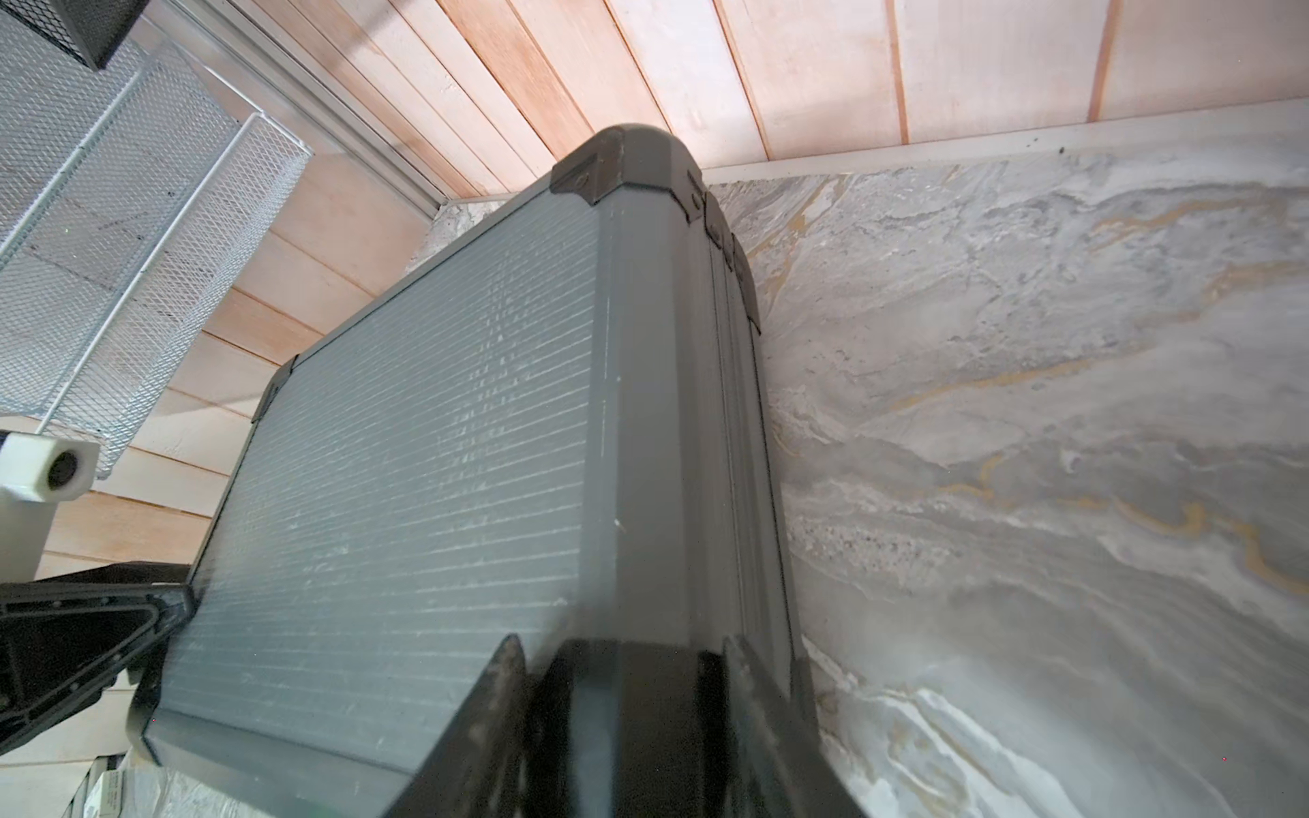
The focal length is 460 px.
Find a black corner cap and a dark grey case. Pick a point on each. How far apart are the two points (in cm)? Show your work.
Black corner cap: at (629, 155), depth ≈ 14.9 cm
Dark grey case: at (502, 467), depth ≈ 12.7 cm
Difference across the image ≈ 9.9 cm
Depth difference = 14.9 - 12.7 = 2.2 cm
Straight-line distance = sqrt(difference across the image^2 + depth difference^2) = sqrt(9.9^2 + 2.2^2) = 10.1 cm
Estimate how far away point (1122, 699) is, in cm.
11.2
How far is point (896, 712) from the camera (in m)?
0.14
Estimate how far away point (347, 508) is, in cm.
18.0
